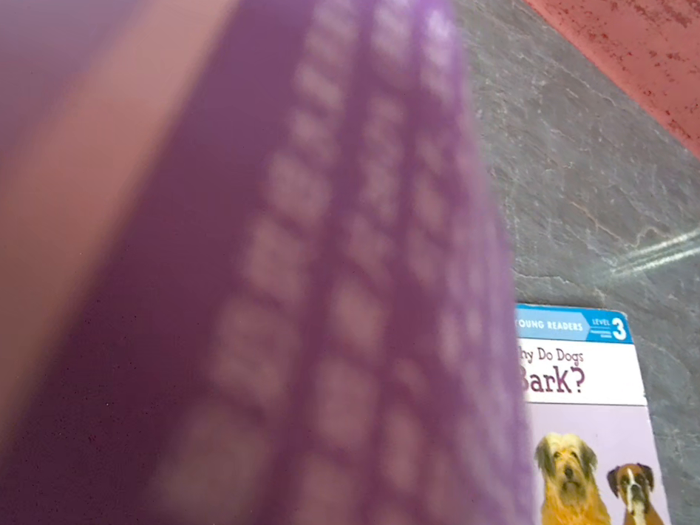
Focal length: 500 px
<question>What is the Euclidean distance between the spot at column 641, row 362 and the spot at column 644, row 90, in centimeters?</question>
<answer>Roughly 31.4 centimeters in a straight line.</answer>
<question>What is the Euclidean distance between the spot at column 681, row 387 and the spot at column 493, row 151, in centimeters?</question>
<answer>Roughly 24.1 centimeters in a straight line.</answer>
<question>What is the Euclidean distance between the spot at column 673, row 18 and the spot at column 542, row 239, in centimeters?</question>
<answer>Roughly 28.7 centimeters in a straight line.</answer>
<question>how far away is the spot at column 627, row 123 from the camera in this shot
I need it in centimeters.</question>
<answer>Estimated at 53.5 centimeters.</answer>
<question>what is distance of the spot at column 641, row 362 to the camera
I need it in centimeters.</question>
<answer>It's 43.0 centimeters away.</answer>
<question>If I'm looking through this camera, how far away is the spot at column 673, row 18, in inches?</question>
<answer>Maybe 20.2 inches.</answer>
